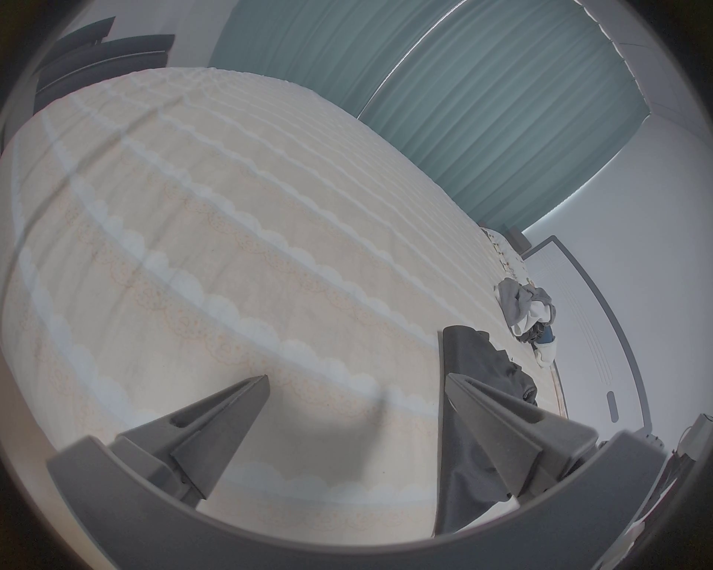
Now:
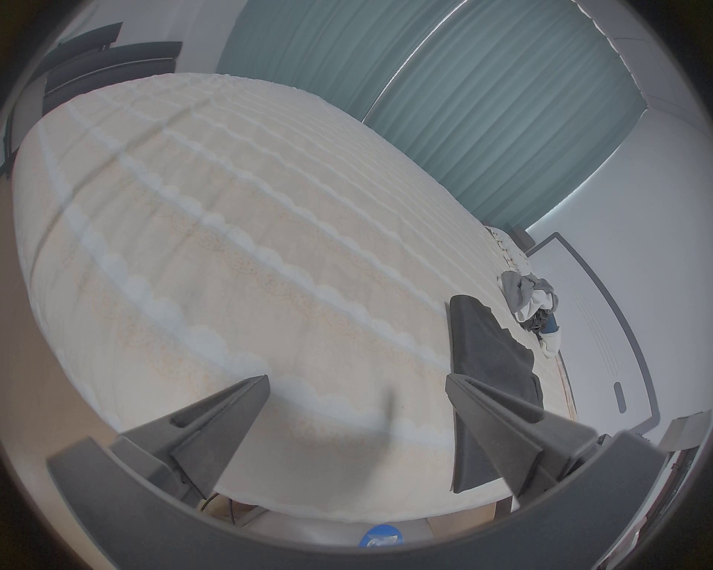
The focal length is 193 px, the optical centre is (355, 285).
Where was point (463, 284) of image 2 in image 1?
[460, 305]
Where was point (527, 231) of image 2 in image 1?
[523, 233]
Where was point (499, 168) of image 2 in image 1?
[497, 168]
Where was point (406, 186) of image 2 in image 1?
[400, 189]
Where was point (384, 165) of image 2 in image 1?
[378, 166]
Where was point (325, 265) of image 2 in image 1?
[294, 311]
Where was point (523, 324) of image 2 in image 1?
[519, 337]
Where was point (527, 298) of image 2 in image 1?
[524, 310]
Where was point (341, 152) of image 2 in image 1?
[329, 153]
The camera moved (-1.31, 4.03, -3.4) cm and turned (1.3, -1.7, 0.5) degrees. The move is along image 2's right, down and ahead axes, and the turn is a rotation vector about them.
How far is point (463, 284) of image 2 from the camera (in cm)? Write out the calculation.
In image 1: (460, 305)
Lens distortion: too large to triangulate
Depth: about 33.2 cm
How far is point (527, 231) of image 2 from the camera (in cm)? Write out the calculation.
In image 1: (523, 233)
Lens distortion: too large to triangulate
Depth: about 136.4 cm
